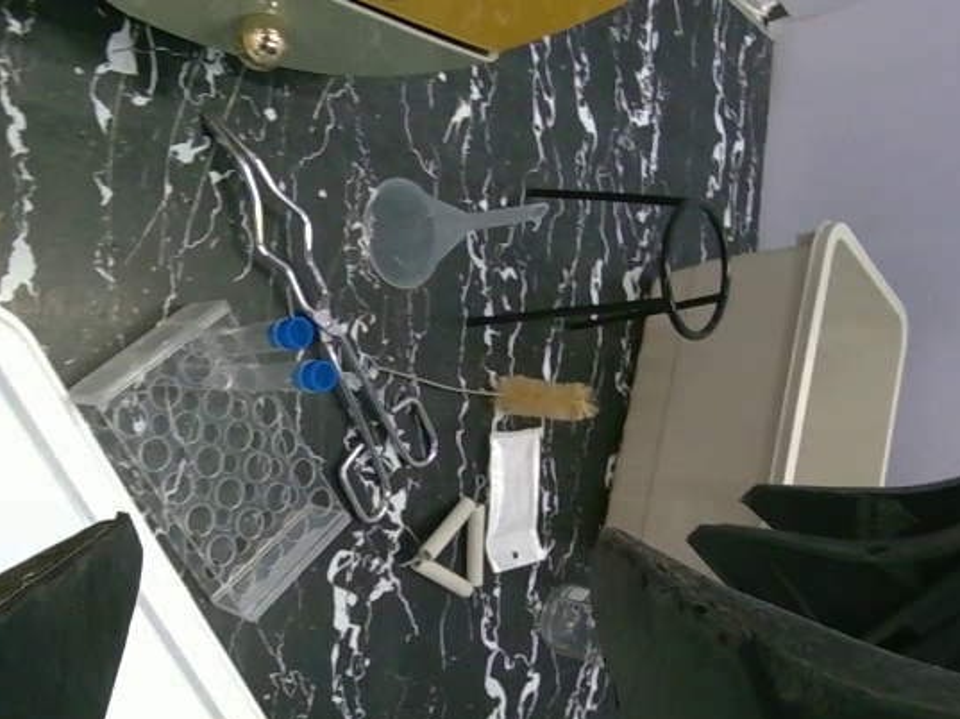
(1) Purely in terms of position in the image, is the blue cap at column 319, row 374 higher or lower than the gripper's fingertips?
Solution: Higher
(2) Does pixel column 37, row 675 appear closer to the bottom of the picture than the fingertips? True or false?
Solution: True
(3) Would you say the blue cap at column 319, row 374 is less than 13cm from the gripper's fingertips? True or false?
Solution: False
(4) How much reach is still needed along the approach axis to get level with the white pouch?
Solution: 20.9cm
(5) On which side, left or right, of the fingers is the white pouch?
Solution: Right
